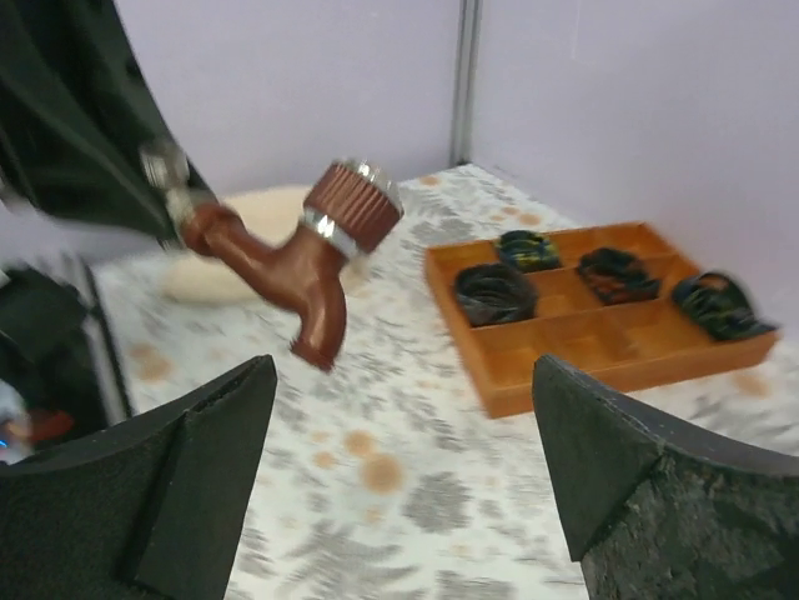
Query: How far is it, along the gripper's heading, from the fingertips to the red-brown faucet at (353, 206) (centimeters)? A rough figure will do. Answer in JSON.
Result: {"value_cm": 7}
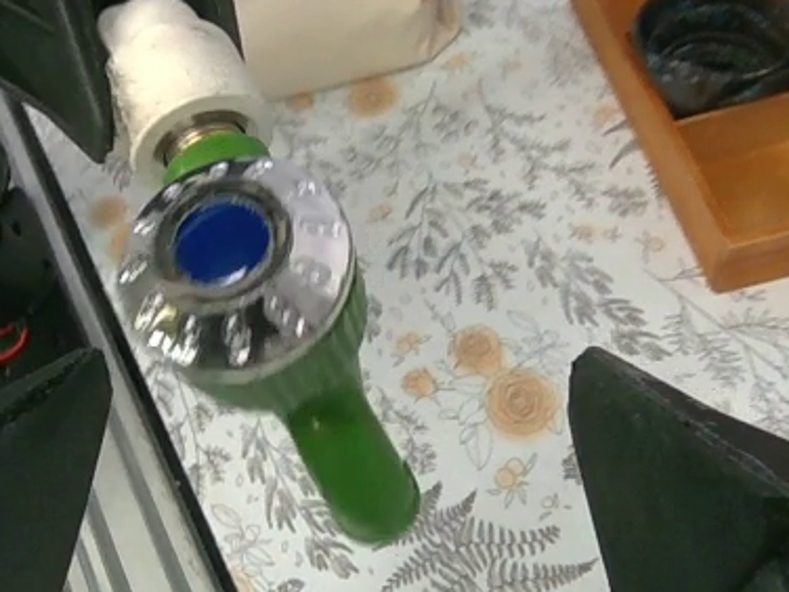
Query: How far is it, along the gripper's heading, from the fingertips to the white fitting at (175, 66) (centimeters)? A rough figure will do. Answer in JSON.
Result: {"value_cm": 8}
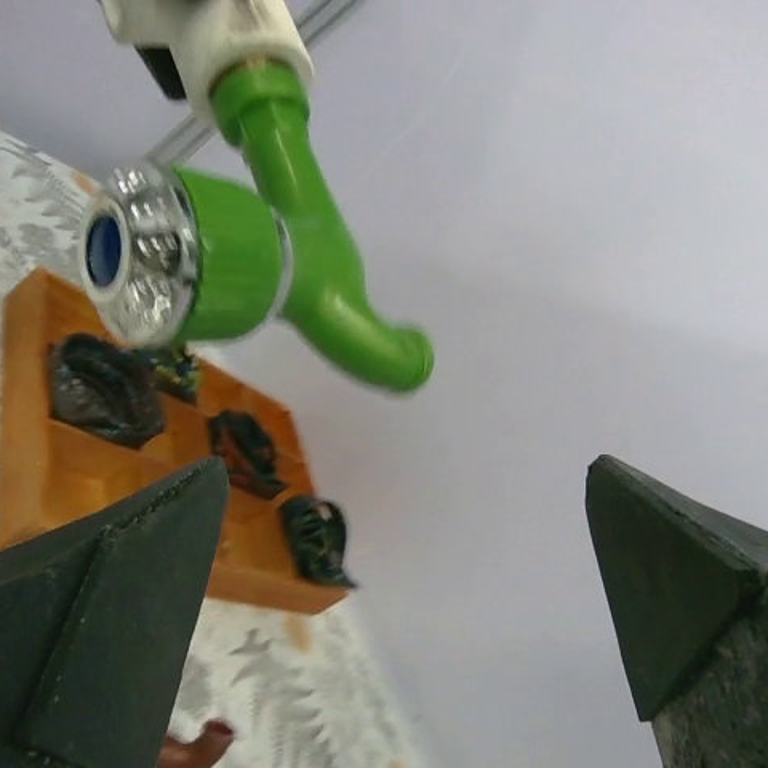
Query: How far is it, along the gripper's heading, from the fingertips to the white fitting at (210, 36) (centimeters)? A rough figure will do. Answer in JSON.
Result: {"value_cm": 10}
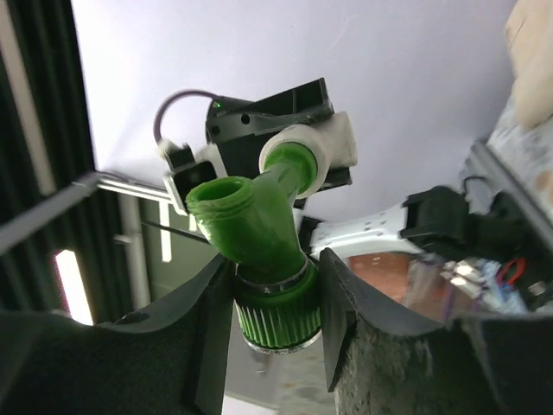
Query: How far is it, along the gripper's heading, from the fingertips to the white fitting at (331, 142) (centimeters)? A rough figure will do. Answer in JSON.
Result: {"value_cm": 8}
